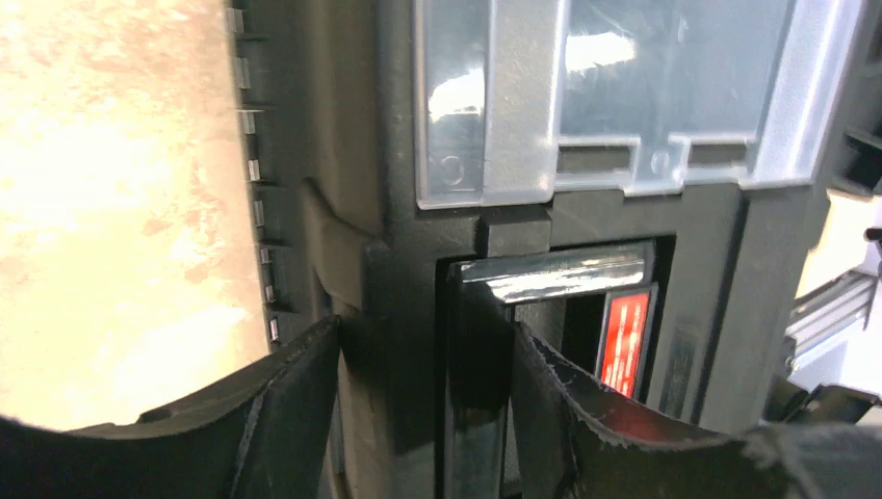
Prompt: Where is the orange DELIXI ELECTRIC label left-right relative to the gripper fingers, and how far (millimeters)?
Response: Looks like 64 mm right.

